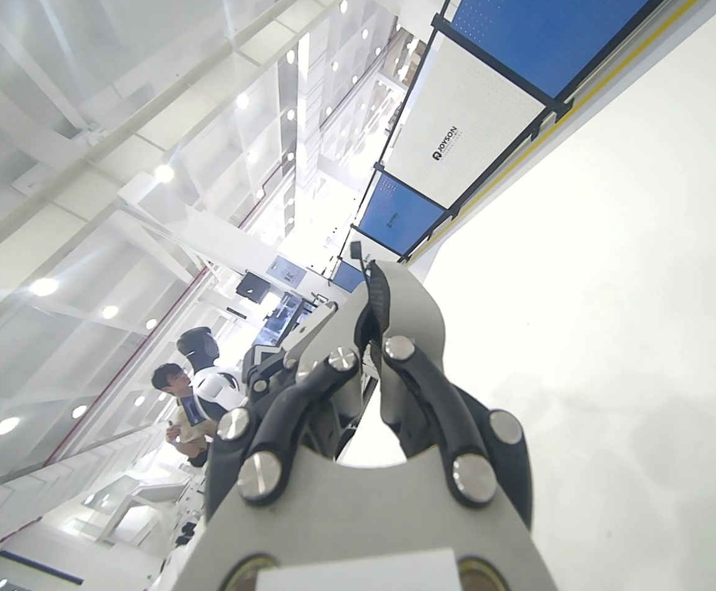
Along the camera's viewing axis, the surface at [137, 313] is 20.7ft out.
Between the surface at [452, 217] and the surface at [97, 302], the object deeper in the scene is the surface at [97, 302].
The camera depth at the surface at [690, 188] is 0.6ft.
The estimated depth of the surface at [244, 249] from the camera is 17.5ft.
From where the picture was taken, the surface at [474, 152] is about 7.6ft away.
In camera coordinates, the surface at [379, 119] has a depth of 23.2ft.
